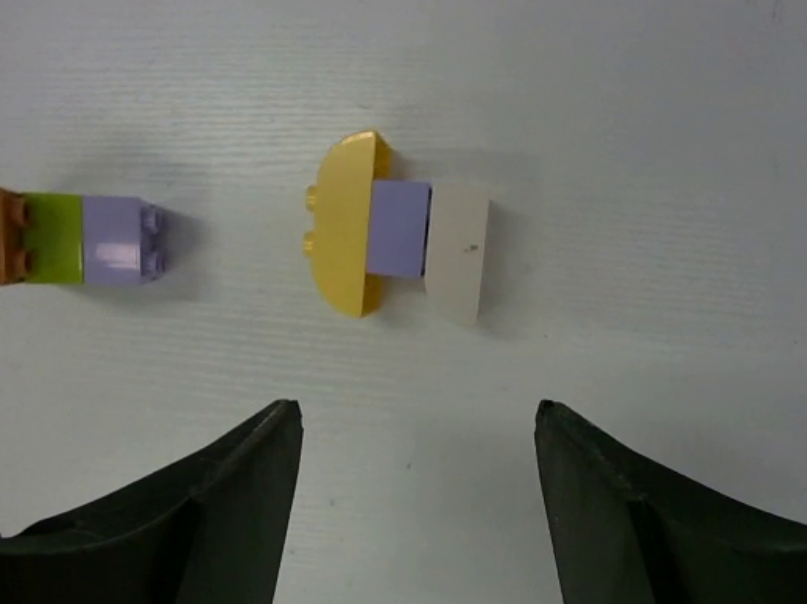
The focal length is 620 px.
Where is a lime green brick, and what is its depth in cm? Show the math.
Pixel: (52, 237)
Opposite edges: (52, 193), (52, 282)
Apparent size = 282 − 193 = 89 px
Real size ≈ 3.0 cm
Depth = focal length × real size ÷ apparent size = 620 × 3.0 ÷ 89 = 20.9 cm
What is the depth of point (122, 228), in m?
0.214
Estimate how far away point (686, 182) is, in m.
0.223
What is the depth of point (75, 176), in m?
0.247
